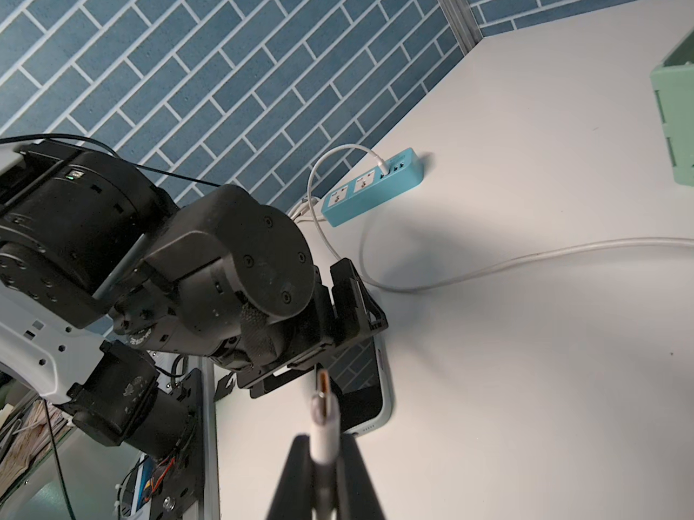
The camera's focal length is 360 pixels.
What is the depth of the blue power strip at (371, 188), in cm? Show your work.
True span ≈ 16.0 cm
Edges: (323, 216), (420, 162)
Span in pixels = √((420 − 323)² + (216 − 162)²) = 111 px
Distance = focal length × true span ÷ span in pixels = 360 × 16.0 ÷ 111 = 51.9 cm
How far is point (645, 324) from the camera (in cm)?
21.8
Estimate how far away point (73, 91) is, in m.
0.551
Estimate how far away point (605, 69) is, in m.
0.399
